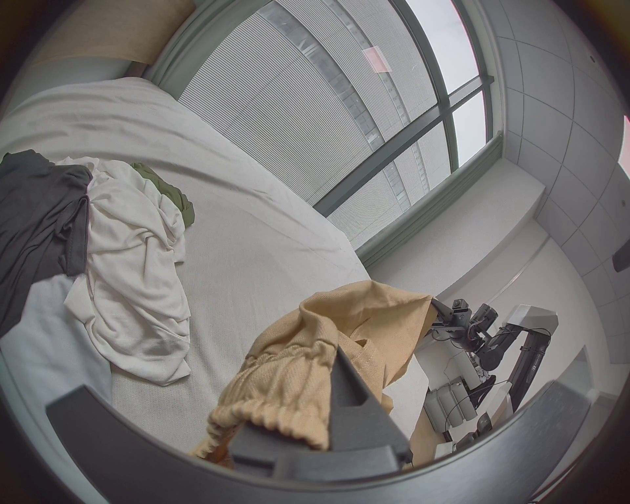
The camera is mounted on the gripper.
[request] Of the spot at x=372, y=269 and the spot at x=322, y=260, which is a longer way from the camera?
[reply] The spot at x=372, y=269 is deeper.
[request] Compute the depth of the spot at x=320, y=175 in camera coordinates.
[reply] I'd estimate 1.334 metres.
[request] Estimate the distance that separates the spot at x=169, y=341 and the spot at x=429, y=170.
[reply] About 2.185 metres apart.
